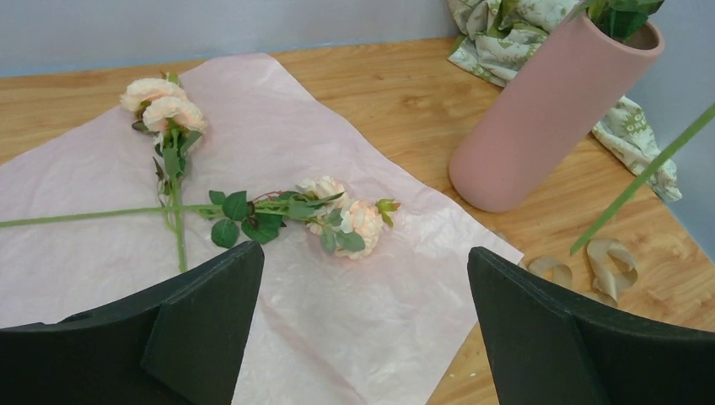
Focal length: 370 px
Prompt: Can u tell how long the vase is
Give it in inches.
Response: 10.2 in

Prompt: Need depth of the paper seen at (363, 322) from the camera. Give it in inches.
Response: 16.8 in

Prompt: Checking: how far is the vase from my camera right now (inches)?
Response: 13.3 in

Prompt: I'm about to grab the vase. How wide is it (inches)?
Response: 4.0 in

